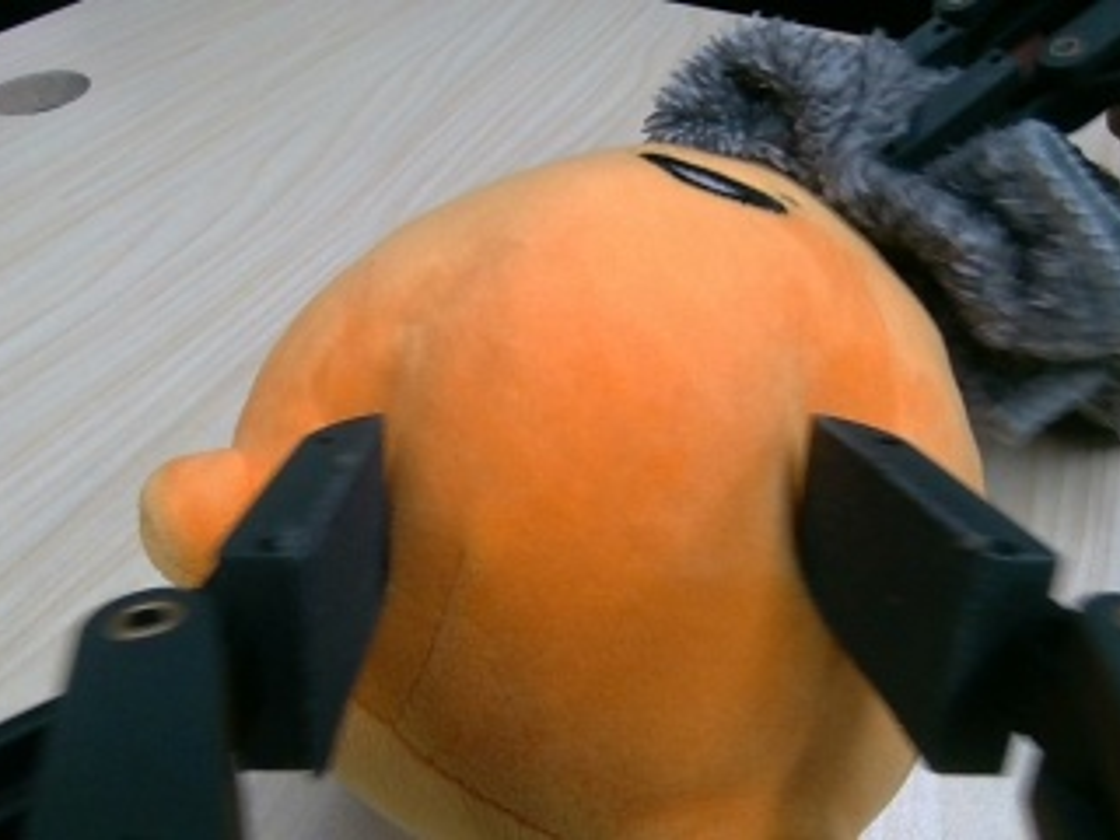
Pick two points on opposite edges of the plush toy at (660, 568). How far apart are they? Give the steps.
True span ~ 9.8 cm
Endpoints: (356, 264), (888, 796)
Span in the image = sqrt((888 - 356)**2 + (796 - 264)**2) = 752 px
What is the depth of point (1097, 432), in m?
0.212
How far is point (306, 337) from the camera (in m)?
0.104
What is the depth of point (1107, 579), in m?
0.180
